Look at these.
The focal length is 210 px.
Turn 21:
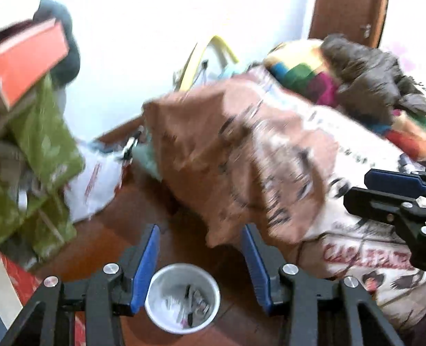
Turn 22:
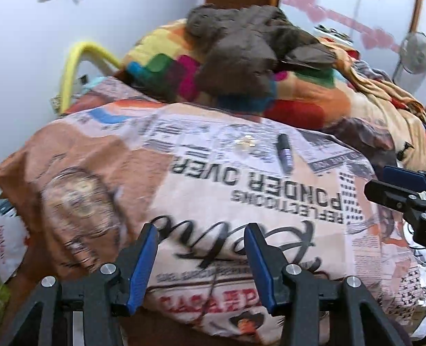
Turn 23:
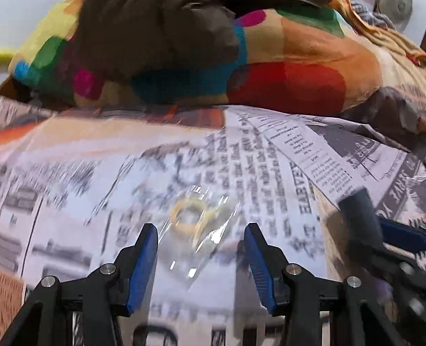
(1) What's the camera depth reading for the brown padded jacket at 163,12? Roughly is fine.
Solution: ~136 mm.
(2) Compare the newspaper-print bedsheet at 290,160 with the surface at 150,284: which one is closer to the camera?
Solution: The surface at 150,284.
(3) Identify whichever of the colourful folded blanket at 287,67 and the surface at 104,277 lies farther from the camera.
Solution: The colourful folded blanket at 287,67.
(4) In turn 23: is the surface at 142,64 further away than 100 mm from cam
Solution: Yes.
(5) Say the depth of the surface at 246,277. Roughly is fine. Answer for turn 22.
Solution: ~294 mm.
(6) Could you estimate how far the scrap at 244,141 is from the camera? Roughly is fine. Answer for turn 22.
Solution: ~432 mm.
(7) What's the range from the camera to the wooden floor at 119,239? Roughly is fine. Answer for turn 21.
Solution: ~711 mm.
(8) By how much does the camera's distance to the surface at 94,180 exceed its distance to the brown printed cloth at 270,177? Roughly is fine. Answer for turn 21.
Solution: ~349 mm.
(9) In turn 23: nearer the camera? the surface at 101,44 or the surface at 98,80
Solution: The surface at 101,44.
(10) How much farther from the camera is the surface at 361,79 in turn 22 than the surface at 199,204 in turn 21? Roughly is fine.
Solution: 90 mm.
